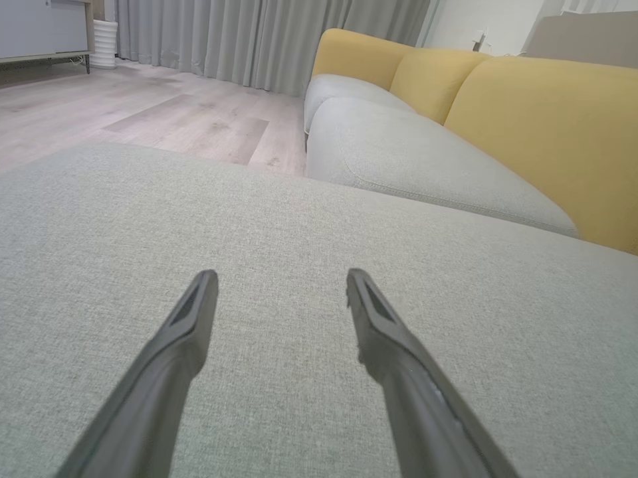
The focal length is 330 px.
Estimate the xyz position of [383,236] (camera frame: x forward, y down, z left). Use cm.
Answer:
(34.8, -0.2, -6.6)

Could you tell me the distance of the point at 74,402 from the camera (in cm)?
14.6

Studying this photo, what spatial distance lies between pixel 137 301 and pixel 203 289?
14.6 cm

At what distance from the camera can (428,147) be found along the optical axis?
2.952 feet

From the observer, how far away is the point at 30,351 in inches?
6.20

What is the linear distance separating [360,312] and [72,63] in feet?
11.768

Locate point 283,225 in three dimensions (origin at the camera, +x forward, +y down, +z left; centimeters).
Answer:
(32.0, -1.4, 3.6)

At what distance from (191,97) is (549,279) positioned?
2.658m

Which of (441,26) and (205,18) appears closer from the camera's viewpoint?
(441,26)

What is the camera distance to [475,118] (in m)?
1.389

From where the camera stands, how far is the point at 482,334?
0.259 m

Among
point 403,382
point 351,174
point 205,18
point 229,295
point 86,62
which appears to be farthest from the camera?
point 205,18

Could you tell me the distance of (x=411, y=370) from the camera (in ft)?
0.232

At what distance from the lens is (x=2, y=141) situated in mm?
1122

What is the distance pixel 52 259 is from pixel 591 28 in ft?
6.084

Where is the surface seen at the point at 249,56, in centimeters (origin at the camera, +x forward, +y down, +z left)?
(338.0, -191.9, 72.7)

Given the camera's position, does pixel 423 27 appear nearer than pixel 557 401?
No

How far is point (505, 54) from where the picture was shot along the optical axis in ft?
6.108

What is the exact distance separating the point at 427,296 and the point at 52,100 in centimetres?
225.1

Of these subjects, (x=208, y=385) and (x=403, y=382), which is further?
(x=208, y=385)

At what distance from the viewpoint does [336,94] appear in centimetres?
164.7

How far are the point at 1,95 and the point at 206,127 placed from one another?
110.5cm

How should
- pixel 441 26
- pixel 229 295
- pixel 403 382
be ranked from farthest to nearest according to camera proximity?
pixel 441 26 → pixel 229 295 → pixel 403 382
